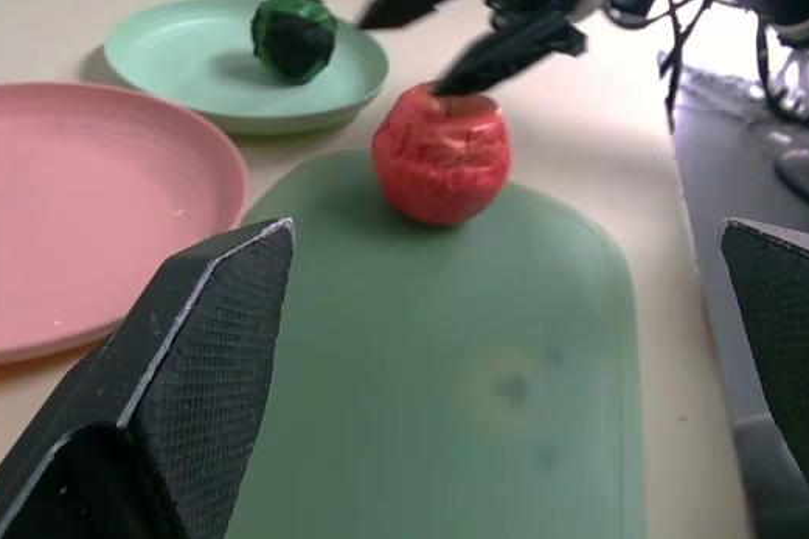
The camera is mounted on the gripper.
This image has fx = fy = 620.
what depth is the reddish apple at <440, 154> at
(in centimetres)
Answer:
30.4 cm
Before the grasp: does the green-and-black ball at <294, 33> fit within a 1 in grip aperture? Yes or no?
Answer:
no
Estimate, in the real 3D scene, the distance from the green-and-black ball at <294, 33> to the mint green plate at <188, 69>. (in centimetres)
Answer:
8.0 cm
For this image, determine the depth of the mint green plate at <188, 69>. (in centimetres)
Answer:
42.3 cm
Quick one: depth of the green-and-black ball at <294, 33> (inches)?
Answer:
16.2 in
